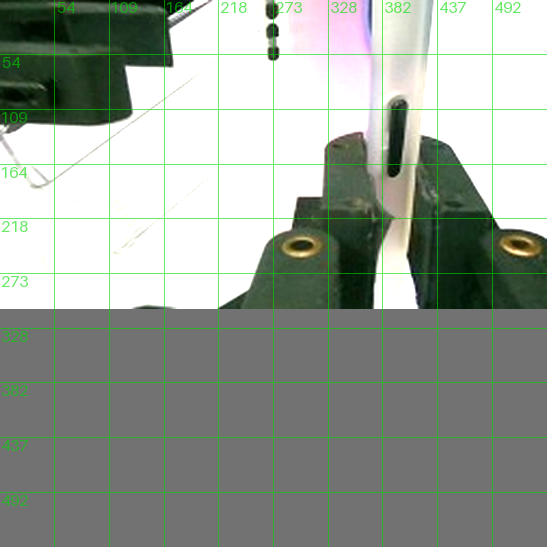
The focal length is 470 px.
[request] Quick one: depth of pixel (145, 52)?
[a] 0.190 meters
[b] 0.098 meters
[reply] [a]
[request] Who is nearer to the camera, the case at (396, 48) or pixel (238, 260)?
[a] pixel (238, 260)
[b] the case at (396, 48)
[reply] [b]
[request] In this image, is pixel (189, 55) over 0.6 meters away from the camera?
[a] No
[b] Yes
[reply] [a]
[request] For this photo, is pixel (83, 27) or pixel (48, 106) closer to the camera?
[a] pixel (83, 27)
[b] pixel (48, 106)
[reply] [b]
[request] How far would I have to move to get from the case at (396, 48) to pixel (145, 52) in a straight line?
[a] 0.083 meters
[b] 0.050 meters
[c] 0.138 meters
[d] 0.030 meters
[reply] [c]
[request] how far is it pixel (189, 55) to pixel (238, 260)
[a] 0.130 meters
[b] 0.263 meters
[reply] [b]
